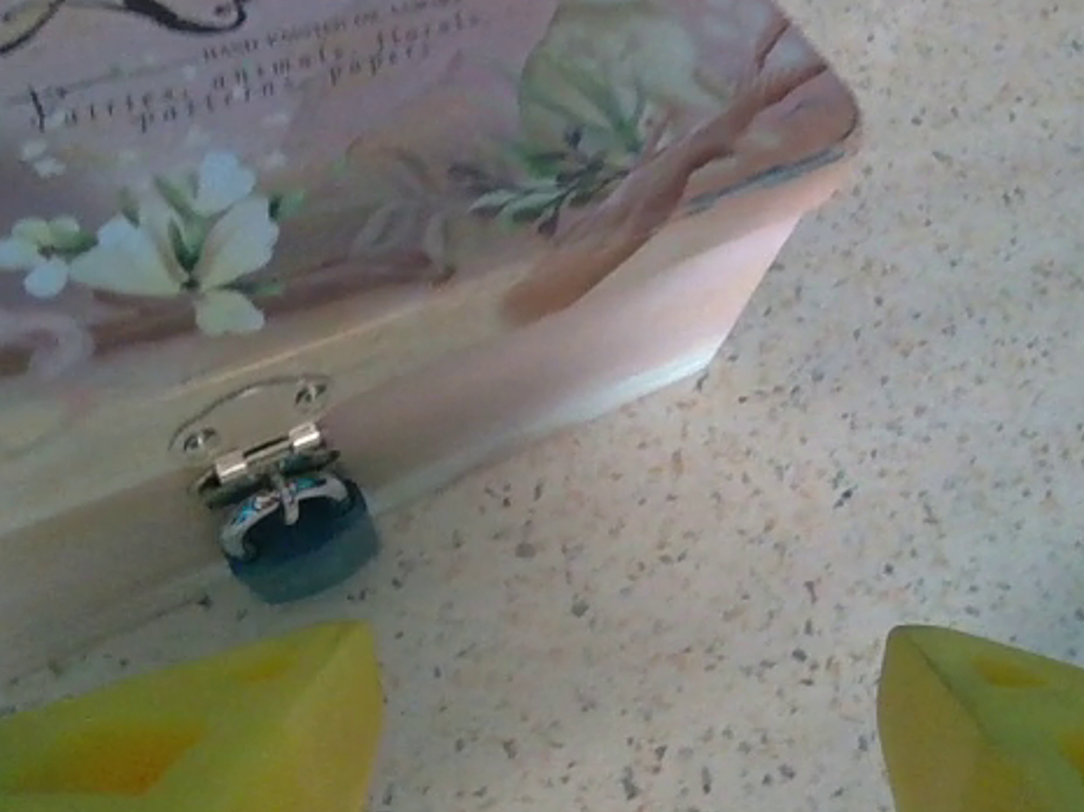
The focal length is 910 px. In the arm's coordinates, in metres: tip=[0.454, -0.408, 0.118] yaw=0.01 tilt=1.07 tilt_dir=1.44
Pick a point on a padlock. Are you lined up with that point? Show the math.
Padlock: pixel (301, 537)
Where the gripper would land if lowered vertically: (497, 792)
Offset right in the picture ≈ -0.042 m
Offset up in the picture ≈ 0.031 m
Picture right, in the arm's axes = (cos(yaw), sin(yaw)) = (cos(0.01), sin(0.01)) = (1.000, 0.010)
Picture up, in the arm's axes = (-sin(yaw), cos(yaw)) = (-0.010, 1.000)
Move = offset right × picture right + offset up × picture up = -0.042 × (1.000, 0.010) + 0.031 × (-0.010, 1.000) = (-0.042, 0.031) m
Goal = tip + move = (0.454, -0.408) + (-0.042, 0.031) = (0.412, -0.377) m
Distance to move = √((-0.042)² + 0.031²) = 0.052 m
Lined up (within 0.02 m)? 0.052 ≥ 0.02, so no
